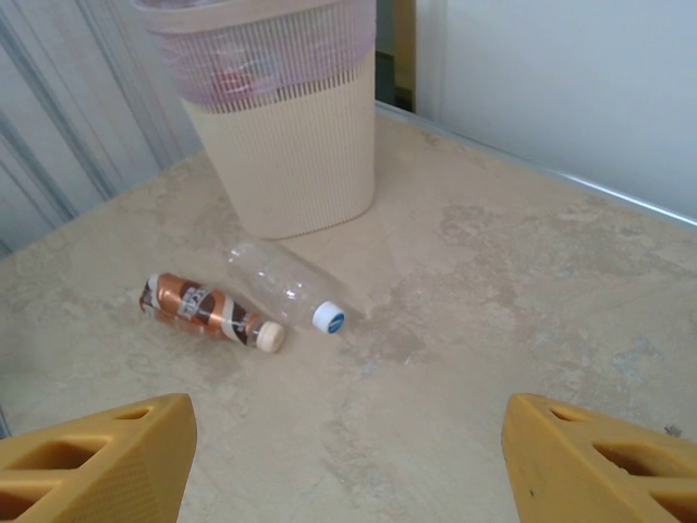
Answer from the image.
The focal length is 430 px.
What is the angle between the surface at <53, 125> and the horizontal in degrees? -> Roughly 89°.
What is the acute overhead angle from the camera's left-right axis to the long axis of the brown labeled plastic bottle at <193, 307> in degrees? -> Roughly 21°.
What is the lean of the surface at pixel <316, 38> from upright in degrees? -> Roughly 5°.
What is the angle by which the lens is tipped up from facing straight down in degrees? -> Roughly 43°.
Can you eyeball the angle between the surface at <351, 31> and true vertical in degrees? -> Roughly 5°.
